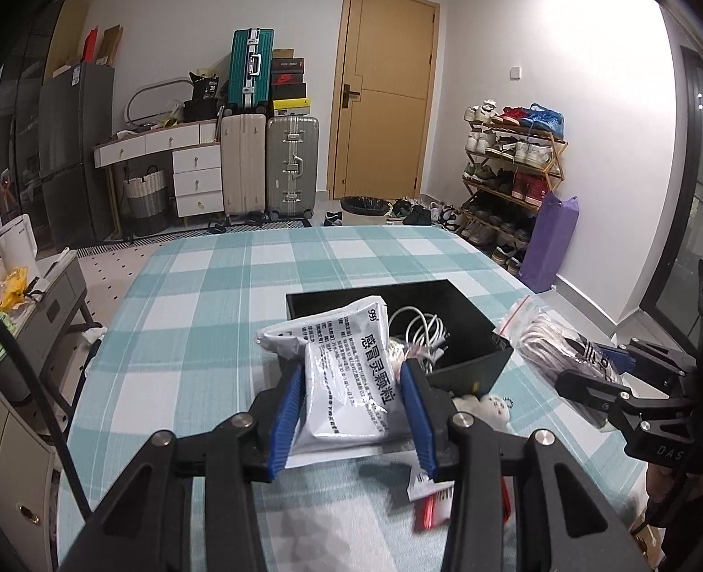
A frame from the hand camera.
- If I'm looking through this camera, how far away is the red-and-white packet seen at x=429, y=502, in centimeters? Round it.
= 15
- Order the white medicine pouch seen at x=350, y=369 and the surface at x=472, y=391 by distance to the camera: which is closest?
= white medicine pouch seen at x=350, y=369
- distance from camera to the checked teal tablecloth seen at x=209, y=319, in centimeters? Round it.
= 32
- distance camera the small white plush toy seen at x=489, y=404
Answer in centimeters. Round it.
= 21
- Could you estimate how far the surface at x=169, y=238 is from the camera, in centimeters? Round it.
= 156
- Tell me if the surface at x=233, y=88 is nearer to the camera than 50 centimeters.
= No.
